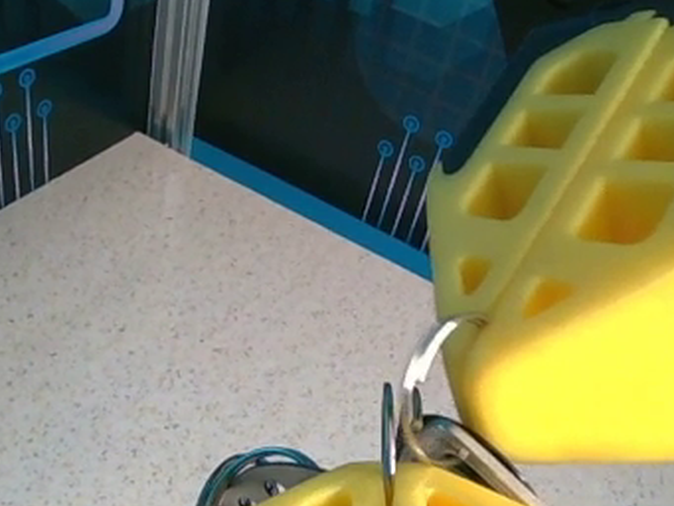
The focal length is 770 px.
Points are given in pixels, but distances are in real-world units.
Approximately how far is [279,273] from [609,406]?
668mm

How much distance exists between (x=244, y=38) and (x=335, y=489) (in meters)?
0.775

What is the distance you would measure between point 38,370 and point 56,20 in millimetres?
306

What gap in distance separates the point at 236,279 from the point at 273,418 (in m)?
0.160

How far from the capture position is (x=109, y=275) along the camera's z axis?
0.702 metres

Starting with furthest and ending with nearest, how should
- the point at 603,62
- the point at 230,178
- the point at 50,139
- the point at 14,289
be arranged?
the point at 230,178
the point at 50,139
the point at 14,289
the point at 603,62

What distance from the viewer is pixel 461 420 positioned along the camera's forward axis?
0.093 metres

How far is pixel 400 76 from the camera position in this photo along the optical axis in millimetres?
744

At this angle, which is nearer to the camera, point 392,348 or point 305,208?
point 392,348

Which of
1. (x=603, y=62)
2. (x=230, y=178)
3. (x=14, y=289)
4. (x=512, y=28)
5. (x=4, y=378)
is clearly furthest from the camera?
(x=230, y=178)

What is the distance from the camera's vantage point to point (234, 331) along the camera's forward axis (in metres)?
0.683

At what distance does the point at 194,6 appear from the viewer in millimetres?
799

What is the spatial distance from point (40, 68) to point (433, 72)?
0.359m

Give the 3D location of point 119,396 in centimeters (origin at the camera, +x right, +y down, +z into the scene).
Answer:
(-16.7, 11.0, 60.7)

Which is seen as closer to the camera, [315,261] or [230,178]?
[315,261]

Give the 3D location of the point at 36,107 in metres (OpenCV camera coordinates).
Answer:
(-0.276, -0.134, 0.718)

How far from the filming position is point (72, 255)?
709mm

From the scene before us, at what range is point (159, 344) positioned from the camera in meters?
0.652

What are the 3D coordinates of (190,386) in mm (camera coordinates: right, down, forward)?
(-116, 106, 627)

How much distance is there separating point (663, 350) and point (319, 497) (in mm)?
41

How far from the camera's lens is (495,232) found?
10.0 centimetres

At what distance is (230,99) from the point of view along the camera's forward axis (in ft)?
2.830
